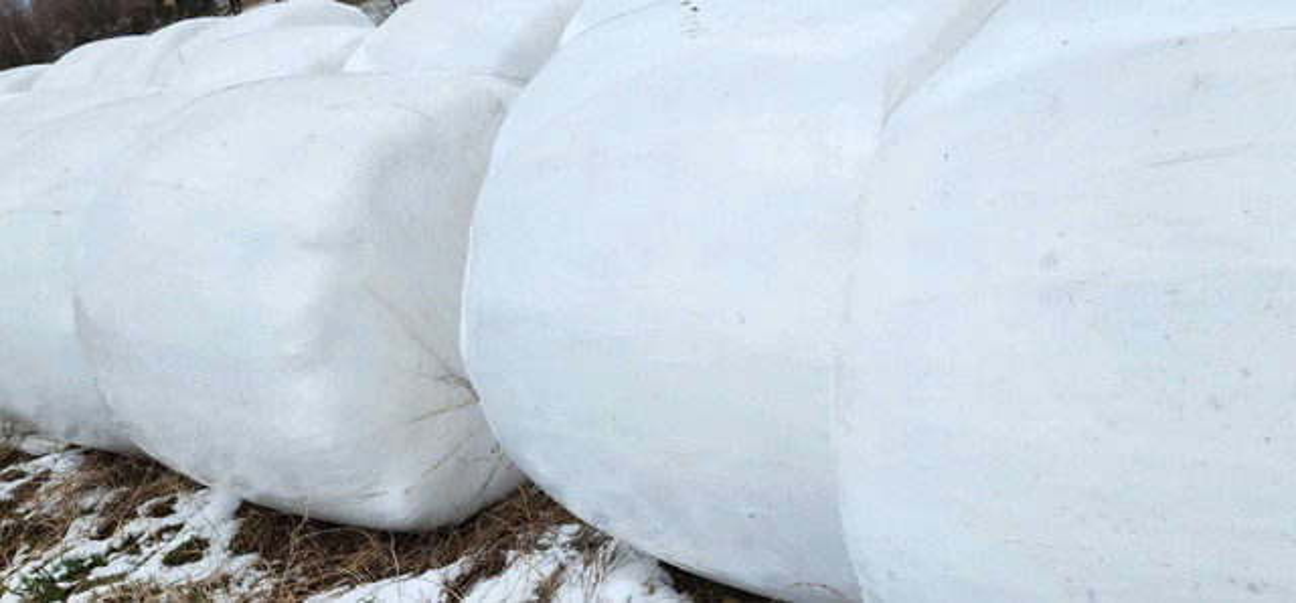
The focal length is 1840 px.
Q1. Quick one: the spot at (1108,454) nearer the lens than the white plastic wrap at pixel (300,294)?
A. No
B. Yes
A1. B

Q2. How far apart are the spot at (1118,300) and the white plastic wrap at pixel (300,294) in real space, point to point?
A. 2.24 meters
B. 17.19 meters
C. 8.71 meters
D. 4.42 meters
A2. A

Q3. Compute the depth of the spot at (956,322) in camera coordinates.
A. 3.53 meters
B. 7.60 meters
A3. A

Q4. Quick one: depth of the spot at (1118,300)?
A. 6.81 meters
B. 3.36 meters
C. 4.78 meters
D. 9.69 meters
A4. B

